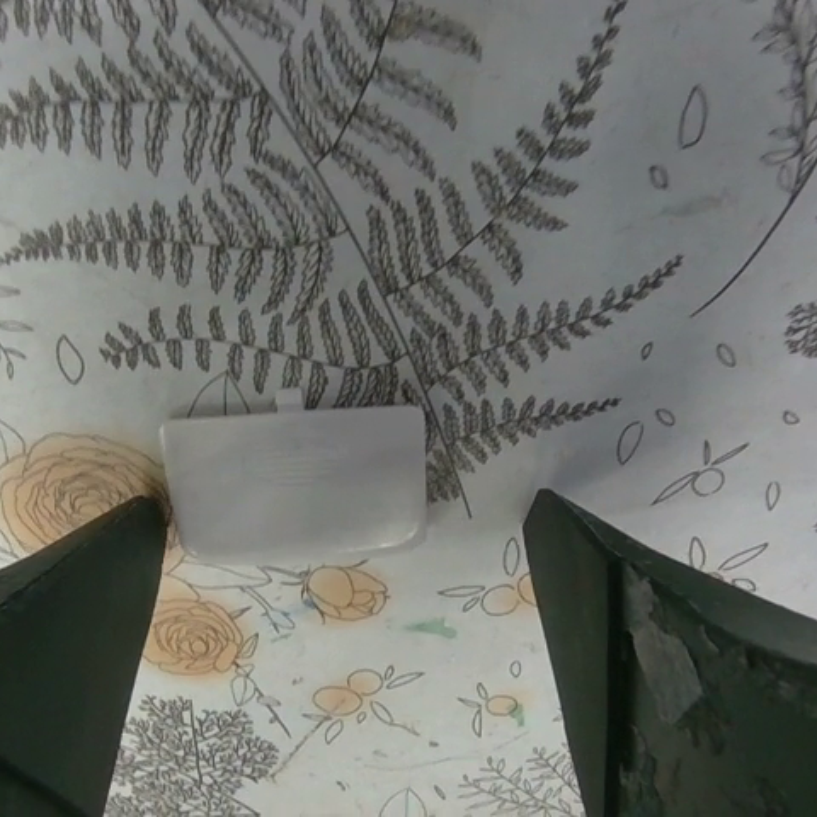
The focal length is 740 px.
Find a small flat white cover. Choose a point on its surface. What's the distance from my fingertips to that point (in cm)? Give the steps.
Where the fingertips would meet: pixel (343, 507), depth ≈ 14.9 cm
Small flat white cover: pixel (295, 482), depth ≈ 14.5 cm
Ahead = object depth - fingertip depth = 14.5 - 14.9 = -0.4 cm
Right of the fingertips ≈ -0.9 cm
Down from the fingertips ≈ -0.5 cm
Total distance = √(ahead² + right² + down²) = √((-0.4)² + (-0.9)² + (-0.5)²) = 1.1 cm
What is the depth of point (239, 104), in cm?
10.7
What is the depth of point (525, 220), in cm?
11.8
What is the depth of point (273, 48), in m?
0.103
